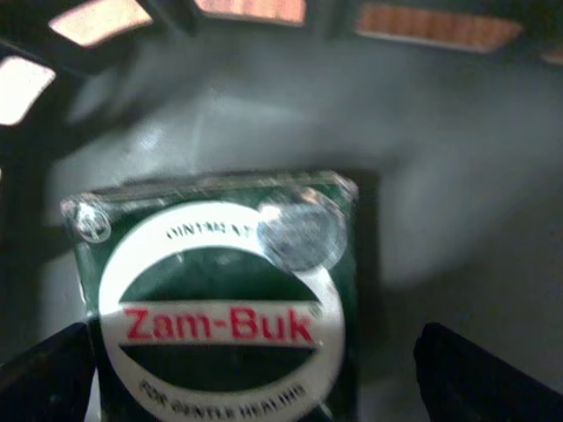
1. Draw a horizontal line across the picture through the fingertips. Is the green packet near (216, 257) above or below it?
Above
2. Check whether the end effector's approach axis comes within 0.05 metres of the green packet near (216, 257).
Yes
